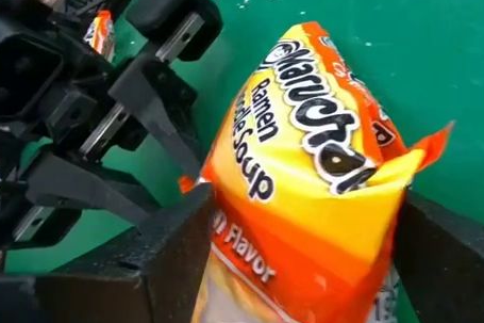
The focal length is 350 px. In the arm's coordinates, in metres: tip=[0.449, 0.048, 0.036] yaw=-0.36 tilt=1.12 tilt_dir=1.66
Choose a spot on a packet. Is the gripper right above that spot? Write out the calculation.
Packet: at (306, 166)
Spot straight below the gripper: (305, 203)
Gap right in the image ~ 0.014 m
Gap up in the image ~ 0.000 m
Image right, in the arm's axes = (cos(yaw), sin(yaw)) = (cos(-0.36), sin(-0.36)) = (0.936, -0.352)
Image up, in the arm's axes = (-sin(yaw), cos(yaw)) = (0.352, 0.936)
Move = gap right * image right + gap up * image up = 0.014 * (0.936, -0.352) + 0.000 * (0.352, 0.936) = (0.013, -0.005) m
Goal = tip + move = (0.449, 0.048) + (0.013, -0.005) = (0.462, 0.043) m
Length of the move = sqrt(0.013**2 + (-0.005)**2) = 0.014 m
Lined up (within 0.02 m)? 0.014 < 0.02, so yes
